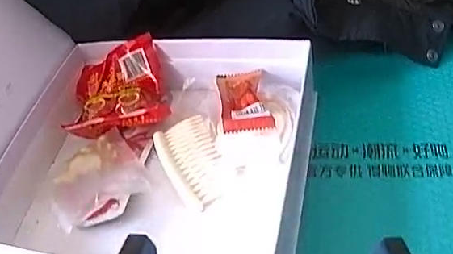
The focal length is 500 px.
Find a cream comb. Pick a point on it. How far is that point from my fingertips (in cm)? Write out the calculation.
Where the fingertips would meet: pixel (266, 251), depth ≈ 12.9 cm
Cream comb: pixel (187, 145), depth ≈ 39.2 cm
Ahead = object depth − fingertip depth = 39.2 − 12.9 = 26.3 cm
Right of the fingertips ≈ -6.0 cm
Down from the fingertips ≈ -1.2 cm
Total distance = √(ahead² + right² + down²) = √(26.3² + (-6.0)² + (-1.2)²) = 27.0 cm
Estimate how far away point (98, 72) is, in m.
0.452
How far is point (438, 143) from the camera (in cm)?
38.8
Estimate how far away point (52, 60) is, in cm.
42.0
